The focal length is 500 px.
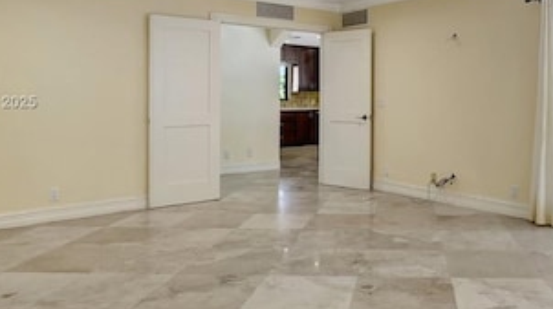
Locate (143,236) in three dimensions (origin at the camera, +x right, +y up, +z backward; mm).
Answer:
(-1087, -695, -4815)

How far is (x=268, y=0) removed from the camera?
250 inches

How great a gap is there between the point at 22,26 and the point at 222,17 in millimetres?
1952

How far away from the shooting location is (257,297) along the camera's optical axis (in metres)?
3.26

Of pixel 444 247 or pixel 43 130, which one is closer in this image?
pixel 444 247

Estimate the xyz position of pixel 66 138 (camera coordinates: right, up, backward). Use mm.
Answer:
(-1993, 198, -5549)

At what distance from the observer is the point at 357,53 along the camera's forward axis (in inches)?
254

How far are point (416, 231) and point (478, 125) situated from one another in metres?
1.49

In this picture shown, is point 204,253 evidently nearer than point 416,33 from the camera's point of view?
Yes

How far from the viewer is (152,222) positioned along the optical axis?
533 cm

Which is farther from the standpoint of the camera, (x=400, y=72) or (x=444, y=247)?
(x=400, y=72)

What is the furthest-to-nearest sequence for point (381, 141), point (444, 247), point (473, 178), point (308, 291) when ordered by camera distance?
point (381, 141) → point (473, 178) → point (444, 247) → point (308, 291)

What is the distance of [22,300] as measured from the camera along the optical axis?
11.5 ft

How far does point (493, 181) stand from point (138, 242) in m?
3.44

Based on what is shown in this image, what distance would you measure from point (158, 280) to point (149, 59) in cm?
289

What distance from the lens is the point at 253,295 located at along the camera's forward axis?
10.8 ft

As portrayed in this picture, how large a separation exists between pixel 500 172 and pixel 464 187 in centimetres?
51

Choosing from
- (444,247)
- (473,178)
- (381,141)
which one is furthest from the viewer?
(381,141)

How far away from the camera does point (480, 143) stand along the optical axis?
5.09 meters

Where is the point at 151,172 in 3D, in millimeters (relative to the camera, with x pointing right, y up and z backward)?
(-1289, -172, -5932)

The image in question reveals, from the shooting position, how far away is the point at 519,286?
308 centimetres

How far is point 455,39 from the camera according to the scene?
207 inches

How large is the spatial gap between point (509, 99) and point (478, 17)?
39.0 inches
